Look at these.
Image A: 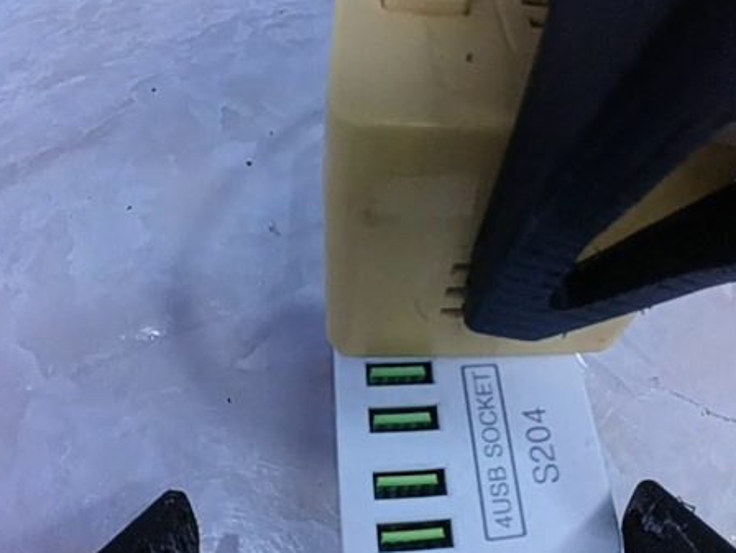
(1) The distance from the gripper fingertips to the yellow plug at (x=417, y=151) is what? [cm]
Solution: 6.6cm
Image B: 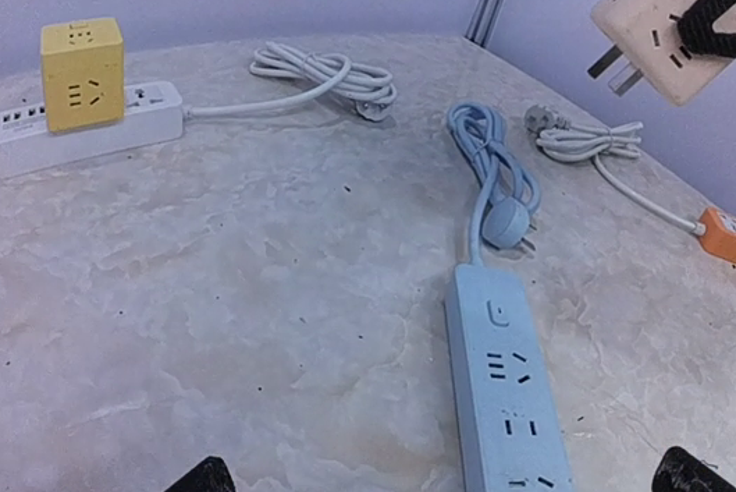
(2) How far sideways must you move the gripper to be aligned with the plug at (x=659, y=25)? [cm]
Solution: right by 9.6cm
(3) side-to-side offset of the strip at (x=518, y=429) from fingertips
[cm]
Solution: right by 3.6cm
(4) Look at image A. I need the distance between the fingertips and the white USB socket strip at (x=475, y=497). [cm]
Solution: 1.3cm
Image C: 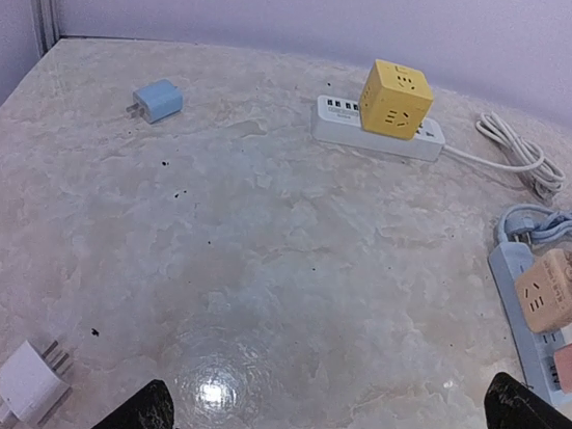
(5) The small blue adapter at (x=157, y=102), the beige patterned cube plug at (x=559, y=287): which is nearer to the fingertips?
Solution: the beige patterned cube plug
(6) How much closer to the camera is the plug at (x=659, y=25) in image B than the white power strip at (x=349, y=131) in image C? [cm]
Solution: 20.9cm
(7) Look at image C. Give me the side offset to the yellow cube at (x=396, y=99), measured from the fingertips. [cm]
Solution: right by 7.3cm
